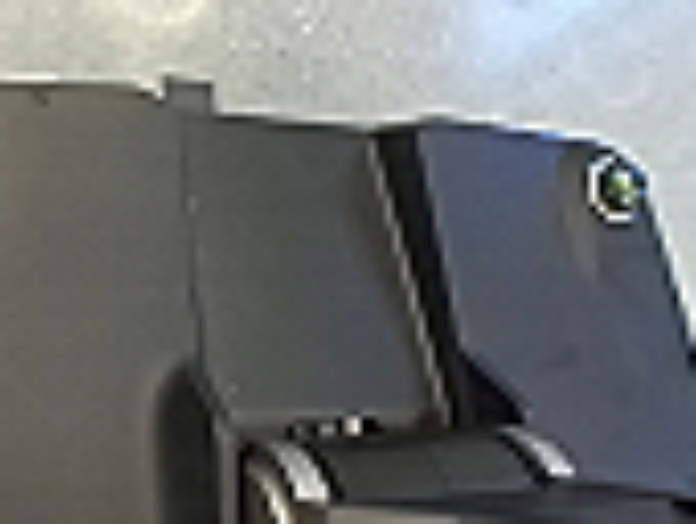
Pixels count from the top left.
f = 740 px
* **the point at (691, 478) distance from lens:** 612 mm.
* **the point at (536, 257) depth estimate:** 610 mm.
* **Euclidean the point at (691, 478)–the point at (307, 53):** 610 mm.
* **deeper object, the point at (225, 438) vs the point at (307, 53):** The point at (307, 53).
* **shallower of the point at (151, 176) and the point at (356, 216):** The point at (151, 176).
